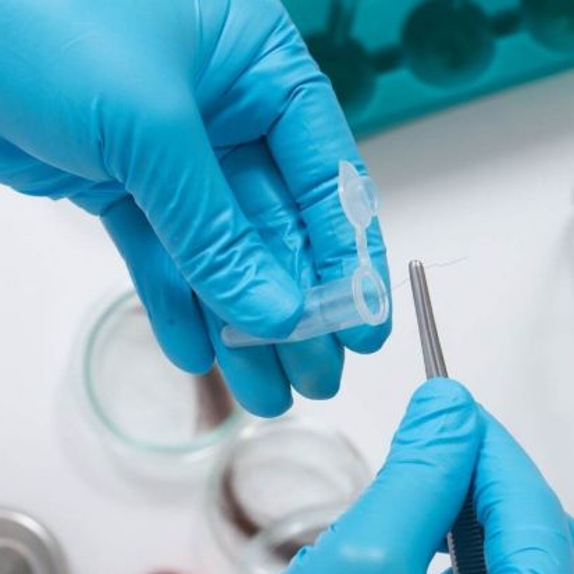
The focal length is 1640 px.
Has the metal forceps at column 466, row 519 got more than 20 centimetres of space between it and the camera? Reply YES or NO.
YES

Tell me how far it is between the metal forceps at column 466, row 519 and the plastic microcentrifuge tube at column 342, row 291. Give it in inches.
2.5 inches

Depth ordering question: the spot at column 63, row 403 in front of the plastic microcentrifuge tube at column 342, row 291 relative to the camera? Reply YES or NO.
NO

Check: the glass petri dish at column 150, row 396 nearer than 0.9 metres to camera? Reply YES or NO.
YES

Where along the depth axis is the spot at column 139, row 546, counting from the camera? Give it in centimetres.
49.3 centimetres

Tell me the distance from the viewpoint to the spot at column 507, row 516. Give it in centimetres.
37.0 centimetres

